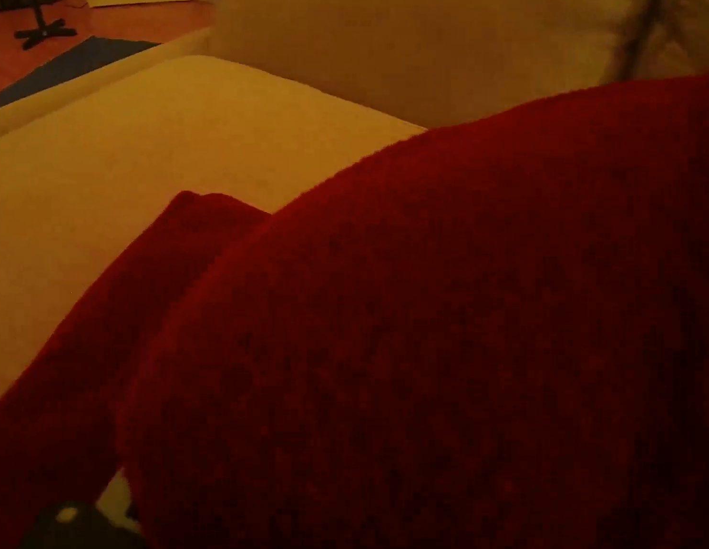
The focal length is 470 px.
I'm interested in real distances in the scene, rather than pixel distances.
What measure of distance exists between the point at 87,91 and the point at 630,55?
0.744m

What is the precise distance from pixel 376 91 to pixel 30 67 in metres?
2.599

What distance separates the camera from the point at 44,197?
1.324ft

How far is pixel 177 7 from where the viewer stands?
291.5cm

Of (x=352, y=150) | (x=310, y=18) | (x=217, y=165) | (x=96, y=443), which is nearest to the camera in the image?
(x=96, y=443)

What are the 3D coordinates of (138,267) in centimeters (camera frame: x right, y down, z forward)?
(-12.4, -0.5, 25.3)

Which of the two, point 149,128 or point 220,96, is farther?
point 220,96

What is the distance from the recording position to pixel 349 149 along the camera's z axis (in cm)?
50.2

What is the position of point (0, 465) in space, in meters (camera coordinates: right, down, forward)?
(-0.165, 0.092, 0.179)

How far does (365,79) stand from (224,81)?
0.631ft

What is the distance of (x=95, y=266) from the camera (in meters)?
0.343

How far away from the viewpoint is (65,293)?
1.049 feet

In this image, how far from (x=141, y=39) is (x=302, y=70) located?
2424 millimetres

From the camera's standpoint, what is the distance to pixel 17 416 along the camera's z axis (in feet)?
0.625

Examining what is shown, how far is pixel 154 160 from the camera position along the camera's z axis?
0.457 metres

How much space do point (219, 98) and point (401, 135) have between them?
0.233 metres

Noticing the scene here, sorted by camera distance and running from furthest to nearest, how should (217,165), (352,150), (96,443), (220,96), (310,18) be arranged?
(310,18) > (220,96) > (352,150) > (217,165) > (96,443)

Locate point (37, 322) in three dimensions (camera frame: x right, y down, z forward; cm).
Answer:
(-23.0, 3.5, 29.7)

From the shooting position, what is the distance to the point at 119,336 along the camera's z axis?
226 millimetres

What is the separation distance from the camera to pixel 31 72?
6.939 ft

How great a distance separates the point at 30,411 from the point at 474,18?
58.1 centimetres

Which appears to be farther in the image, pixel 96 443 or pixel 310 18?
pixel 310 18
